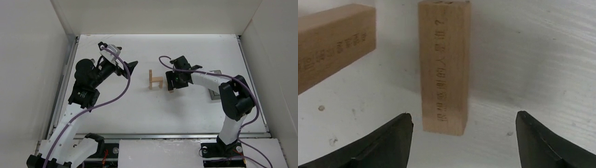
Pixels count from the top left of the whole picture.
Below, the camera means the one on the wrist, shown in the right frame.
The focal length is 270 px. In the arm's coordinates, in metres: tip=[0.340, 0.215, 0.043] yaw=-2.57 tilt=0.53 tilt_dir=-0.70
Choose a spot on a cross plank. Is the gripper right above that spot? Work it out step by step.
Cross plank: pixel (311, 50)
Going straight down, the gripper lands at: (464, 115)
Gap right in the image ≈ -0.052 m
Gap up in the image ≈ 0.047 m
Image right, in the arm's axes = (cos(yaw), sin(yaw)) = (cos(-2.57), sin(-2.57)) = (-0.841, -0.541)
Image up, in the arm's axes = (-sin(yaw), cos(yaw)) = (0.541, -0.841)
Move = gap right × image right + gap up × image up = -0.052 × (-0.841, -0.541) + 0.047 × (0.541, -0.841) = (0.069, -0.011) m
Goal = tip + move = (0.340, 0.215) + (0.069, -0.011) = (0.409, 0.204) m
Length of the move = √(0.069² + (-0.011)²) = 0.070 m
Lined up (within 0.02 m)? 0.070 ≥ 0.02, so no
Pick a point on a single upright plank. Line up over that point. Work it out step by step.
Single upright plank: pixel (445, 68)
Going straight down, the gripper lands at: (464, 115)
Gap right in the image ≈ -0.009 m
Gap up in the image ≈ 0.028 m
Image right, in the arm's axes = (cos(yaw), sin(yaw)) = (cos(-2.57), sin(-2.57)) = (-0.841, -0.541)
Image up, in the arm's axes = (-sin(yaw), cos(yaw)) = (0.541, -0.841)
Move = gap right × image right + gap up × image up = -0.009 × (-0.841, -0.541) + 0.028 × (0.541, -0.841) = (0.023, -0.019) m
Goal = tip + move = (0.340, 0.215) + (0.023, -0.019) = (0.363, 0.196) m
Length of the move = √(0.023² + (-0.019)²) = 0.030 m
Lined up already (within 0.02 m)? 0.030 ≥ 0.02, so no
